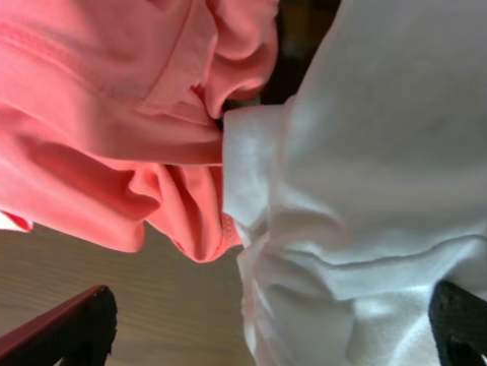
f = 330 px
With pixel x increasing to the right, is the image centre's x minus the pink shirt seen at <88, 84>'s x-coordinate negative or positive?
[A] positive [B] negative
[A] positive

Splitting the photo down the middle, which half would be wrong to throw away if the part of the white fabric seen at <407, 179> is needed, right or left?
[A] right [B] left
[A] right

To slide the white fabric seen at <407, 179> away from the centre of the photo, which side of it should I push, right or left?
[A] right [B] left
[B] left

